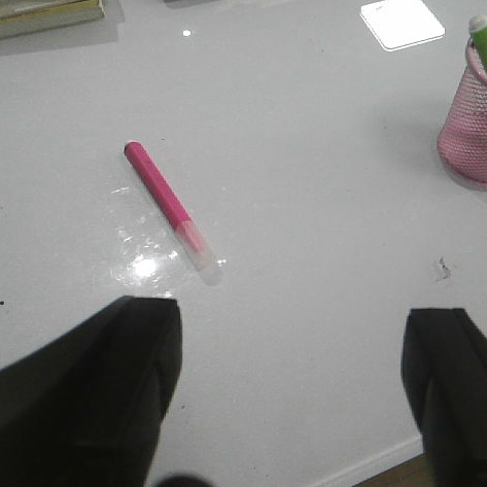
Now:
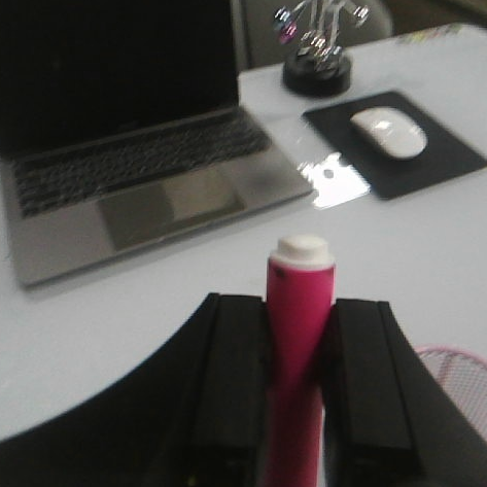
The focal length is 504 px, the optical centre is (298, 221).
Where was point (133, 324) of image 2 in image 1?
[255, 34]
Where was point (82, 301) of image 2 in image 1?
[213, 14]
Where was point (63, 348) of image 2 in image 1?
[202, 45]
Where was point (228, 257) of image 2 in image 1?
out of view
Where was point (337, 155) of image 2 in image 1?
out of view
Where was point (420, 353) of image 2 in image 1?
out of view
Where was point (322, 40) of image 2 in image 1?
out of view
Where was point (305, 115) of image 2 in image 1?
out of view
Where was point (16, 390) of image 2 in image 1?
[171, 68]
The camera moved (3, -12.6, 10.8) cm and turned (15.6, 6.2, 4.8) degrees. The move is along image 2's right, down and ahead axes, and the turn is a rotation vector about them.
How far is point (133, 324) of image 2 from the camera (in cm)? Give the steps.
Match in image 1: (255, 34)
Lens distortion: small
Without the rotation = (255, 34) rotated by (-15.6, -6.2, -4.8) degrees = (194, 184)
Parallax in y = 184 - 324 = -140 px
Pixels from centre = 184 - 221 = -37 px
Depth = (focal length * move down - pixels from centre * move ahead) / parallax = (504 * (-12.6) - (-37) * 10.8) / (-140) = (-6350.4 - (-399.6)) / (-140) = -5950.8 / (-140) = 42.5 cm
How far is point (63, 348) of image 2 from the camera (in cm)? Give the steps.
Match in image 1: (202, 45)
Lens distortion: small
Without the rotation = (202, 45) rotated by (-15.6, -6.2, -4.8) degrees = (142, 197)
Parallax in y = 197 - 348 = -151 px
Pixels from centre = 197 - 221 = -24 px
Depth = (focal length * move down - pixels from centre * move ahead) / parallax = (504 * (-12.6) - (-24) * 10.8) / (-151) = (-6350.4 - (-259.2)) / (-151) = -6091.2 / (-151) = 40.3 cm
